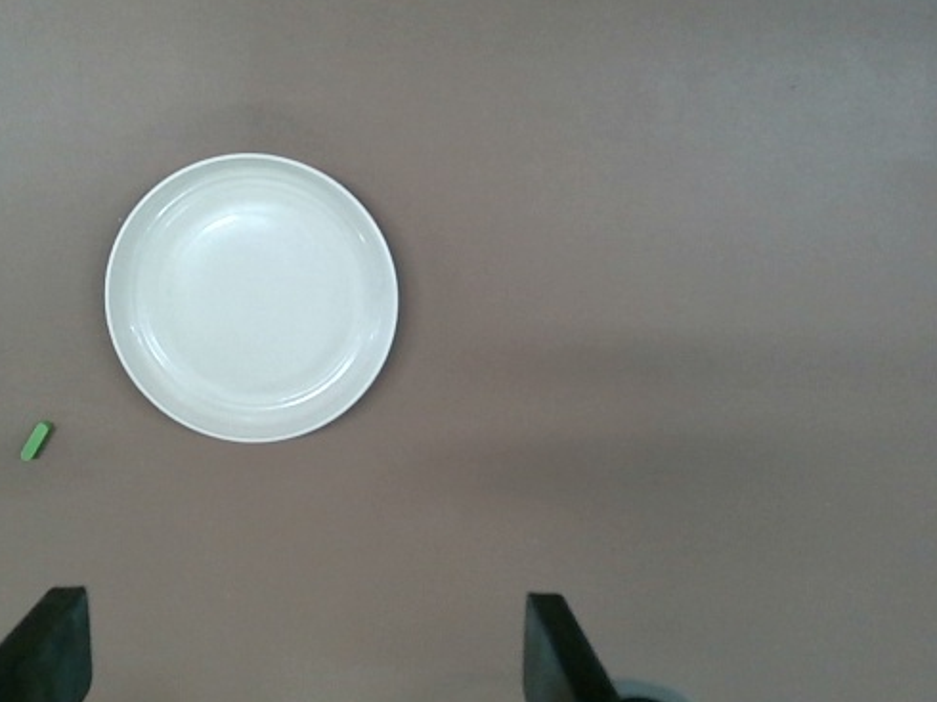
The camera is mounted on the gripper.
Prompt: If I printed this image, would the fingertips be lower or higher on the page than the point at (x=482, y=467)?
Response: lower

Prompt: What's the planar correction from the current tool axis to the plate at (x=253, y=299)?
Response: 0.063 m to the left and 0.046 m up

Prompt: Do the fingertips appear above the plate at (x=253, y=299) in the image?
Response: no

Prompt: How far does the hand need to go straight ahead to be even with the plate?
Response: 0.369 m

